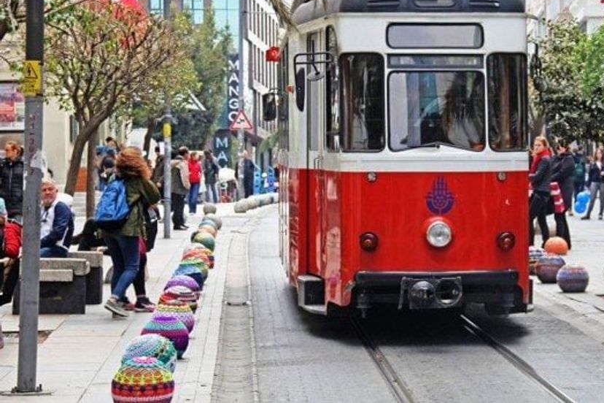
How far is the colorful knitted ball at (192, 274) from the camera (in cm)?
2006.2
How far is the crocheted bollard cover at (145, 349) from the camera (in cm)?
1164.1
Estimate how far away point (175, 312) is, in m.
14.547
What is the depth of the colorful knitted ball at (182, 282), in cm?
1746.9
